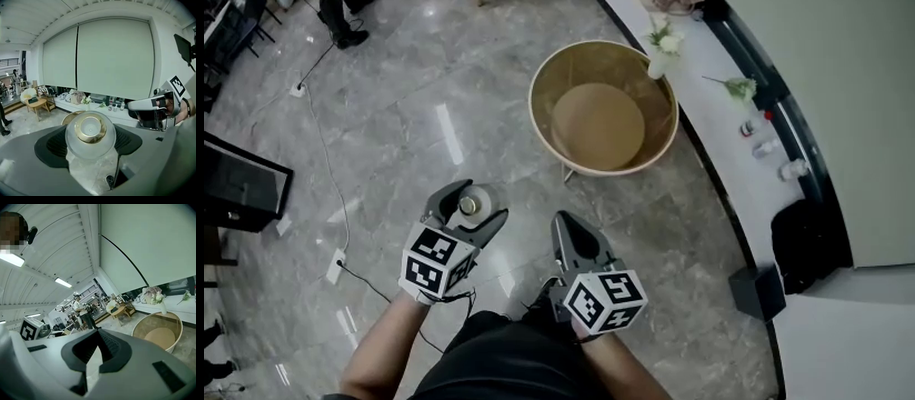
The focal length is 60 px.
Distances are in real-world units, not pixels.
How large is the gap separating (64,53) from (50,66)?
2.457 ft

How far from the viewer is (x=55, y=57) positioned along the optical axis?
133.4 centimetres

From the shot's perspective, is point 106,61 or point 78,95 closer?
point 106,61

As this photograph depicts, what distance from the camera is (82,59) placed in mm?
1200

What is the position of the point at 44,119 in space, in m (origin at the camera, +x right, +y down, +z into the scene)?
(-1.477, 0.628, 1.175)

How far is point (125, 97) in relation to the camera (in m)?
1.260

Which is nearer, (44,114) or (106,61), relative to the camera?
(106,61)

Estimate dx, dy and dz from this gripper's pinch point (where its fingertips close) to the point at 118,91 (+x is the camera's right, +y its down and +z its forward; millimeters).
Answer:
(452, -198, 1152)

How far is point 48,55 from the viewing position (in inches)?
53.63

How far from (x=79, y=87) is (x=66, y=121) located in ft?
3.076

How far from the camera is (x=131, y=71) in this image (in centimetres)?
106.1

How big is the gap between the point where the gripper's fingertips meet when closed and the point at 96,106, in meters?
1.342

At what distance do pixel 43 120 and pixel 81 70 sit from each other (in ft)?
5.654

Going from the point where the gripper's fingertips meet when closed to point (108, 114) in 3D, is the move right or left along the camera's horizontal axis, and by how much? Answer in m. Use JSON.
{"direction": "right", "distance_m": 0.230}

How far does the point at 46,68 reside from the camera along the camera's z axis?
1.579 metres

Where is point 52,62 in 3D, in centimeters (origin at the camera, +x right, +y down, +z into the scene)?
(-153.4, -122.8, 142.4)

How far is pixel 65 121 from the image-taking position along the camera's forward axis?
2.650ft

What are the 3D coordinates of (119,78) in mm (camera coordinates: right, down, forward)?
(460, -411, 1164)

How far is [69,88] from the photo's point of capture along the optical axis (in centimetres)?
217.1

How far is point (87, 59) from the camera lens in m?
1.185

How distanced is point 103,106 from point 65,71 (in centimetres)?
144.0

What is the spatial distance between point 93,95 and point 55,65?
1.631m

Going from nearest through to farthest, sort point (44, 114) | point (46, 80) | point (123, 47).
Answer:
point (123, 47) < point (44, 114) < point (46, 80)

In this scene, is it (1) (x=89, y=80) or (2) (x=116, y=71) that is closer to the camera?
(2) (x=116, y=71)

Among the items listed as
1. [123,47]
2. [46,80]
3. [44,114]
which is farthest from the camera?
[46,80]

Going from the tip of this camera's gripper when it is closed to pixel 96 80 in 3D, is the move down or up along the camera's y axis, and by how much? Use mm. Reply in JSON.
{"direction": "up", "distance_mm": 463}

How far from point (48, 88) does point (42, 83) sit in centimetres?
99.2
